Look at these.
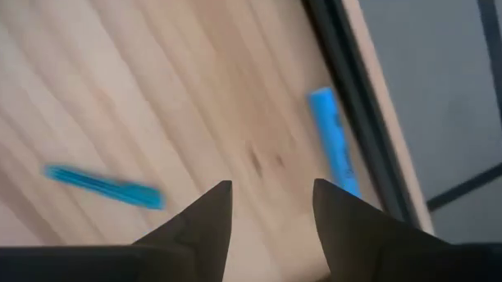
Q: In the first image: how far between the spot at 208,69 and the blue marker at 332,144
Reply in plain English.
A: About 11.3 centimeters, straight-line.
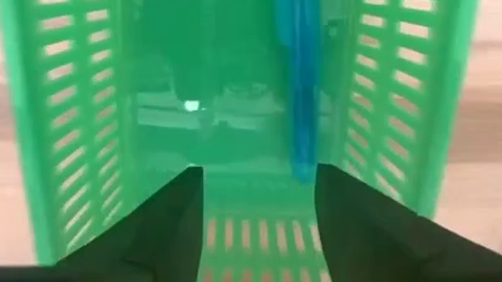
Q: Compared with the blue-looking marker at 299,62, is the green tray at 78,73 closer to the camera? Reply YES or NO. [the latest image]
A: YES
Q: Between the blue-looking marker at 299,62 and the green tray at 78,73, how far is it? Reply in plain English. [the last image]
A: 7.9 centimeters
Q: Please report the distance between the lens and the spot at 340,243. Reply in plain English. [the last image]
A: Close to 9.3 centimeters.
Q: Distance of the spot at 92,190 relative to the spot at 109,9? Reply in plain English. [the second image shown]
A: That's roughly 6.5 centimeters.
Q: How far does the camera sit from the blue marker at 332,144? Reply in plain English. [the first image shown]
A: Estimated at 21.4 centimeters.
